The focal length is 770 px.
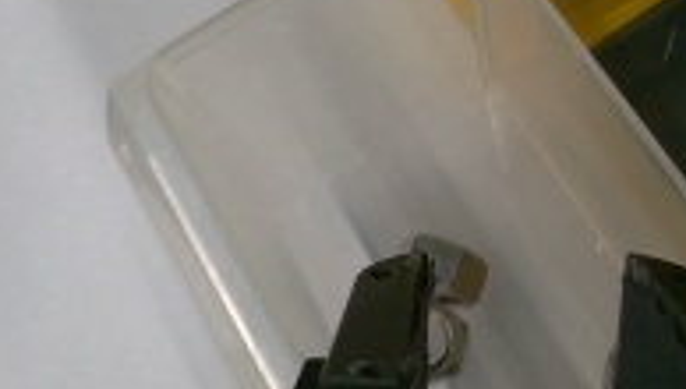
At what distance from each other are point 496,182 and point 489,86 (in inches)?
1.21

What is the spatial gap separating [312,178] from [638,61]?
105 millimetres

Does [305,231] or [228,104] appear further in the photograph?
[305,231]

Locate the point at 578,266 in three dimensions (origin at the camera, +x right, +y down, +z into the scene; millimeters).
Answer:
(69, 21, 219)

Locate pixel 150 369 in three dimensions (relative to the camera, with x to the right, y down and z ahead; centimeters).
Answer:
(-5.8, 5.4, 24.0)

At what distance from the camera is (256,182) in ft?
0.823

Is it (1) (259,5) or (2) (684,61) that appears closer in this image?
(1) (259,5)

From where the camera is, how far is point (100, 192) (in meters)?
0.263

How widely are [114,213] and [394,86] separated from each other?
0.099 meters

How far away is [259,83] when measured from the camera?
0.588 ft

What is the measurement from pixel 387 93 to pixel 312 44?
0.254ft

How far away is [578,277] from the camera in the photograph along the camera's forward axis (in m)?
0.218

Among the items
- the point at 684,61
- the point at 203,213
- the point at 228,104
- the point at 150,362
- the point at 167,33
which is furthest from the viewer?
the point at 167,33

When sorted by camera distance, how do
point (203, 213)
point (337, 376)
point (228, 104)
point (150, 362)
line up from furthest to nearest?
point (150, 362) > point (228, 104) > point (203, 213) > point (337, 376)

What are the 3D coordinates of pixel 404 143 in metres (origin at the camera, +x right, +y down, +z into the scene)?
(0.020, -0.016, 0.244)

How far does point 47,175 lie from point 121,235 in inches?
1.39

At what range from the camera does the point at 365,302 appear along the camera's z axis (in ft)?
0.303

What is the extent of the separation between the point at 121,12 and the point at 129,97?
0.488 feet

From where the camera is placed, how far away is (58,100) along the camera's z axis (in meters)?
0.278

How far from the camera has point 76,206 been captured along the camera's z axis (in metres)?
0.263

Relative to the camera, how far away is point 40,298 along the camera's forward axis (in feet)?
0.838

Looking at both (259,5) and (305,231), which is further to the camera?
(305,231)

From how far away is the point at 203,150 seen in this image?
15.6cm
